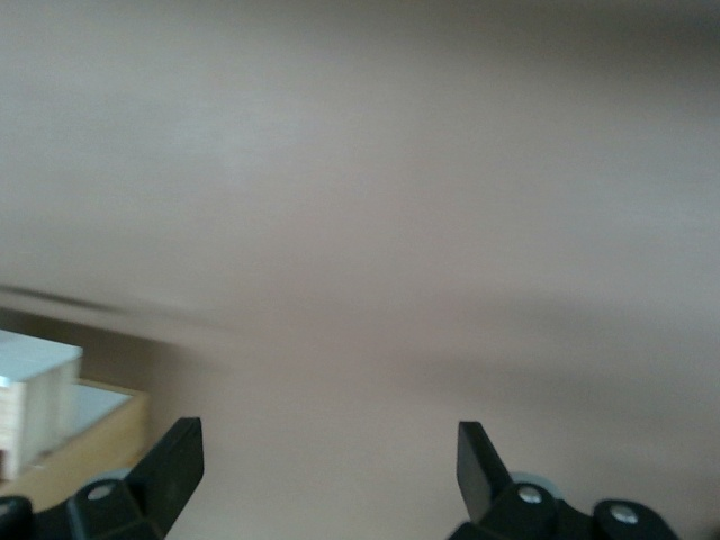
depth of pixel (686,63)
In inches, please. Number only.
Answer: 17.0
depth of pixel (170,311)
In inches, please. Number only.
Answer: 20.5
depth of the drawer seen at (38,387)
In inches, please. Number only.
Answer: 15.1
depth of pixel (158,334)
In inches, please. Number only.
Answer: 20.8
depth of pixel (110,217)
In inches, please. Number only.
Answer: 20.1
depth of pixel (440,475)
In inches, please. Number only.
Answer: 20.7
